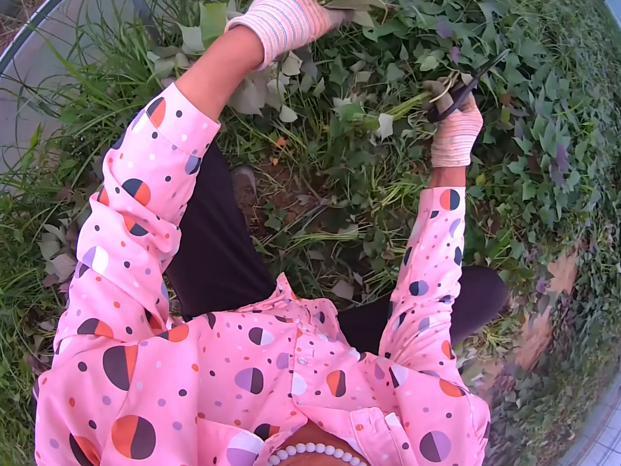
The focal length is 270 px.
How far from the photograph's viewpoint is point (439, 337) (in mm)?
301

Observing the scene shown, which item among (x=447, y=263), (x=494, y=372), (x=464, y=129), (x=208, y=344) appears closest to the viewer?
(x=208, y=344)

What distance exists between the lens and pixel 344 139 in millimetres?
550

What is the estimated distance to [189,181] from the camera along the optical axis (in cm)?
24.5

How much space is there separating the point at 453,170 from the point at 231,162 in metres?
0.54

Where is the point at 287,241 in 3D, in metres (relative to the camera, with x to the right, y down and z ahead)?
(-0.058, 0.021, 0.686)

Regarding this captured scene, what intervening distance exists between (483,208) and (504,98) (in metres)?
0.48

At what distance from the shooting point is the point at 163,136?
7.55 inches

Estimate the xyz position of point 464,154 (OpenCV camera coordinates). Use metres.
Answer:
(0.218, -0.113, 0.326)

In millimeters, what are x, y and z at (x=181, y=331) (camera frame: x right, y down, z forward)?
(-93, 70, 167)

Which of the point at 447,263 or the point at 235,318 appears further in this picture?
the point at 447,263

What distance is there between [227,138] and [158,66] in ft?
1.06

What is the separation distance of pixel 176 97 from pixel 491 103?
2.536ft

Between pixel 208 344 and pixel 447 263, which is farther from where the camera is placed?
pixel 447 263

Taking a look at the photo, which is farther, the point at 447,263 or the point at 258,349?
the point at 447,263

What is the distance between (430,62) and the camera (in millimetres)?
319

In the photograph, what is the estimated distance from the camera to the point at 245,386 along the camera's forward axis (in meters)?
0.20

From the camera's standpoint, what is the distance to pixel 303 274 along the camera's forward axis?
69.0 cm

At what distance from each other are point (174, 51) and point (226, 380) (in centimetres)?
44.4

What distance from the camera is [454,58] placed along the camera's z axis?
1.561 ft

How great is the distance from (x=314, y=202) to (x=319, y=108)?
0.863ft

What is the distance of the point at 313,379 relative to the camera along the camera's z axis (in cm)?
24.1

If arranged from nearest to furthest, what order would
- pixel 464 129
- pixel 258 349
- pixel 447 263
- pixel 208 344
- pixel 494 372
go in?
pixel 208 344
pixel 258 349
pixel 464 129
pixel 447 263
pixel 494 372
